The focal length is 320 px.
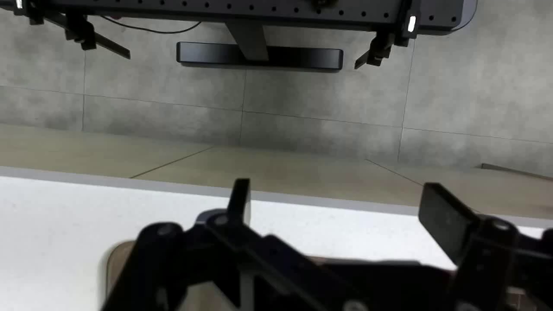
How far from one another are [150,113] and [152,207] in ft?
3.231

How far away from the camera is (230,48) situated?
115.9 cm

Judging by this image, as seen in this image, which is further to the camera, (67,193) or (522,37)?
(522,37)

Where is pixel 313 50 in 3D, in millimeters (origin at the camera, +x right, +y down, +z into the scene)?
(125, -383, 1140)

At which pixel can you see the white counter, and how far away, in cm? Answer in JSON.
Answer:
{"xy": [52, 224], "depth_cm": 33.9}

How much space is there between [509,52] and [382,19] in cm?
103.0

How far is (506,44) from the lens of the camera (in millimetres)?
1167

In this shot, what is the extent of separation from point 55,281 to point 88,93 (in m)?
1.073

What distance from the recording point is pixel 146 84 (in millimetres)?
1215

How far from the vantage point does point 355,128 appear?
47.62 inches

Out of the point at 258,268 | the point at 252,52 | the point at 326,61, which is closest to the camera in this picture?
the point at 258,268

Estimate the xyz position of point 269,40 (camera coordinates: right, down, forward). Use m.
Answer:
(-0.035, -0.437, 1.186)

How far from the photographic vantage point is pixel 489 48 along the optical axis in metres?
1.169

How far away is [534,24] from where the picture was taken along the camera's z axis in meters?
1.160

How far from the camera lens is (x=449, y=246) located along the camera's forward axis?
134 millimetres

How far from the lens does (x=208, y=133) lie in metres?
1.226

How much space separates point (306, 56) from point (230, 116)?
362 mm

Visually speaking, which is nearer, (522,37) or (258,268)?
(258,268)
